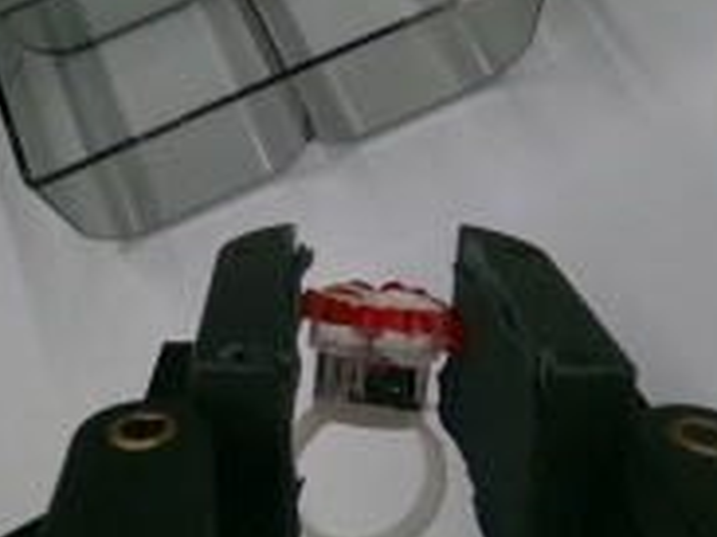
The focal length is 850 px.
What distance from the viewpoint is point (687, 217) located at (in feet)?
0.687

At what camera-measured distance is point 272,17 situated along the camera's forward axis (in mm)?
234

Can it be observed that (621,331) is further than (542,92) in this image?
No

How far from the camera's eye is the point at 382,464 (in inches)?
7.70

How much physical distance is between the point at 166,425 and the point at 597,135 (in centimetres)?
17.4

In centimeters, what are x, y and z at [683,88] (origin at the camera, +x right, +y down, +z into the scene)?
(8.2, -4.6, 22.1)

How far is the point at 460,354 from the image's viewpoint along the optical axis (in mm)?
94

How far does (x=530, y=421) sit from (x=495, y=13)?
0.136 metres

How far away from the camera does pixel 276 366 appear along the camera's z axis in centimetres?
7.3

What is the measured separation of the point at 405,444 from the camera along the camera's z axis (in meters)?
0.197

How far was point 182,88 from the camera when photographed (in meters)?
0.228

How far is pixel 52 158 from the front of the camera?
8.73 inches

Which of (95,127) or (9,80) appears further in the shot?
(95,127)

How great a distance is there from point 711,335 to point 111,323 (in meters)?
0.141

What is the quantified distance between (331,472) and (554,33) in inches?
5.03

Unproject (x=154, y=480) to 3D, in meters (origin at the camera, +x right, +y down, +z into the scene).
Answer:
(-0.015, 0.015, 0.062)

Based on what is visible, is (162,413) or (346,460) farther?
(346,460)
